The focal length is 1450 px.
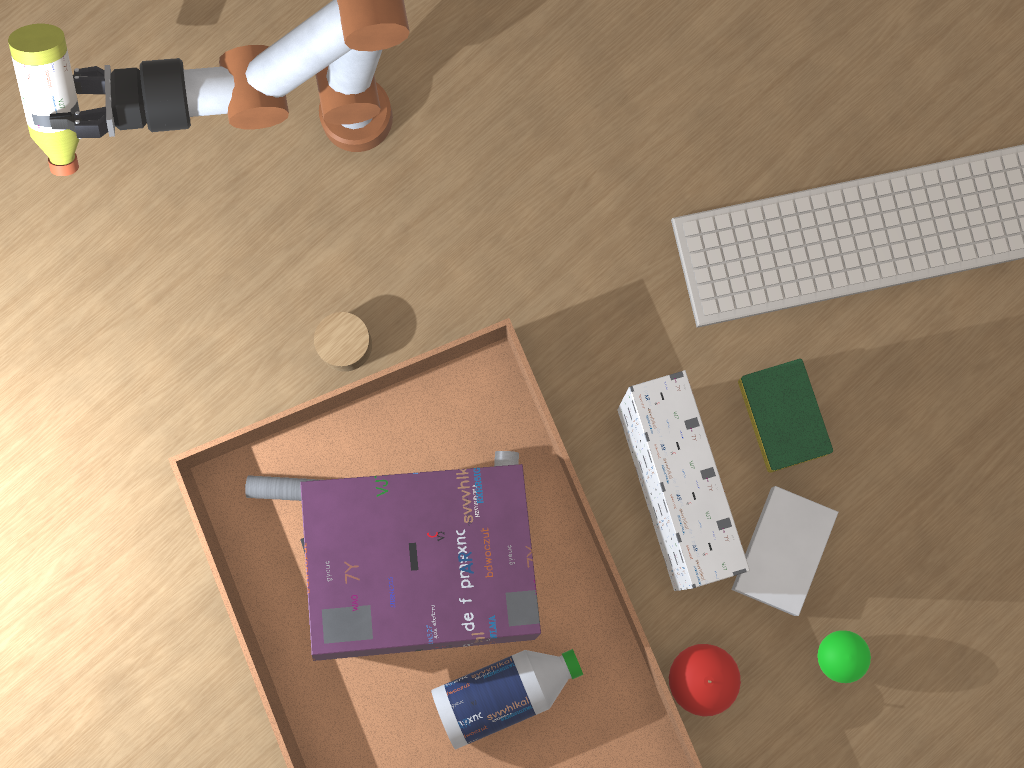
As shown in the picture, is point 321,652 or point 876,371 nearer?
point 321,652

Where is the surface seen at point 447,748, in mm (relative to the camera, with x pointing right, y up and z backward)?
(-71, -400, -1592)

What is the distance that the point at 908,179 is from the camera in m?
1.678

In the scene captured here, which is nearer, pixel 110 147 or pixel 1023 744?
pixel 1023 744

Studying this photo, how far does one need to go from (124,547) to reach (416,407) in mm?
363

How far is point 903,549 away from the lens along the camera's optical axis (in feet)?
5.342

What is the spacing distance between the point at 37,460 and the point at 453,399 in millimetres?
476

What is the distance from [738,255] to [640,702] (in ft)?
1.695

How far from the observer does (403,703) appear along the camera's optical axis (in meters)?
1.600

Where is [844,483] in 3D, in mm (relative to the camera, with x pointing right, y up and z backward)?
(376, -112, -1640)

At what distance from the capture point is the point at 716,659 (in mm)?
1546

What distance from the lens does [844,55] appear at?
1719 mm

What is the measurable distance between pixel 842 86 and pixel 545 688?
0.781 metres

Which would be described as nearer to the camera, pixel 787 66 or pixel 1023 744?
pixel 1023 744

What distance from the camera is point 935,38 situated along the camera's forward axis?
172.2 centimetres

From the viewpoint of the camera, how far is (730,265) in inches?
65.43

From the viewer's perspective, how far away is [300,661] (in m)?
1.607
